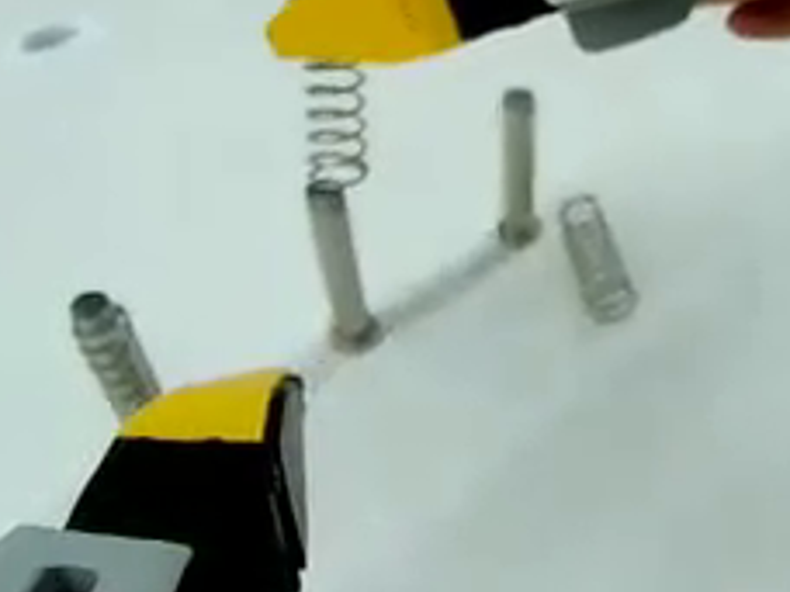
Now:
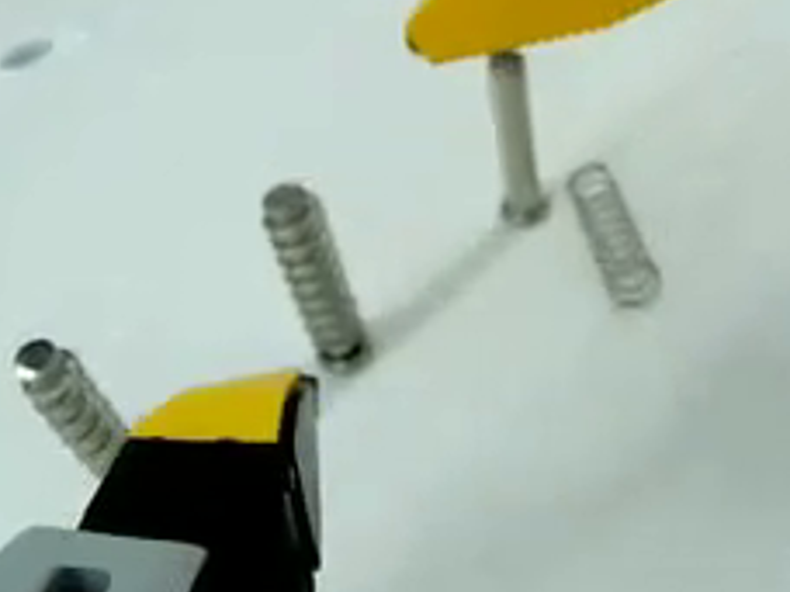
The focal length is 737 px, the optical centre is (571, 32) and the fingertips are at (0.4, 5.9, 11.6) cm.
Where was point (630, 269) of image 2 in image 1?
[609, 289]
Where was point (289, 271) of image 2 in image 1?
[320, 252]
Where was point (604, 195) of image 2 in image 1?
[591, 224]
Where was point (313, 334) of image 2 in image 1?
[334, 308]
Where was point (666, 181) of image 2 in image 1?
[649, 217]
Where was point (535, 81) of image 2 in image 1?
[543, 119]
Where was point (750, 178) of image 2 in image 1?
[724, 222]
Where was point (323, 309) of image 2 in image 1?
[343, 290]
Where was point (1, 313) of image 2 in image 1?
[17, 282]
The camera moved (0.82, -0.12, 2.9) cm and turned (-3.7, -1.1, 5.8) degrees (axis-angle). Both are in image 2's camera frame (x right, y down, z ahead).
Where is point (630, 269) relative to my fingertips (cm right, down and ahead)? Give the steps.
In image 1: (609, 289)
Lens distortion: too large to triangulate
Depth by eye ≈ 20.2 cm
Right of the camera ≈ 1.7 cm
Down from the camera ≈ 6.8 cm
From the fingertips = (right, down, depth) − fingertips = (1.7, 6.8, 20.2) − (0.4, 5.9, 11.6) = (1.3, 0.9, 8.6) cm
If I closed now, would that point be between the fingertips? no
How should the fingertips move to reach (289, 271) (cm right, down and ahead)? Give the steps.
In image 1: (320, 252)
Lens distortion: too large to triangulate
Depth by eye ≈ 16.6 cm
Right of the camera ≈ -7.0 cm
Down from the camera ≈ 5.9 cm
From the fingertips = (right, down, depth) − fingertips = (-7.0, 5.9, 16.6) − (0.4, 5.9, 11.6) = (-7.4, 0.0, 5.0) cm
If I closed now, would that point be between the fingertips? no
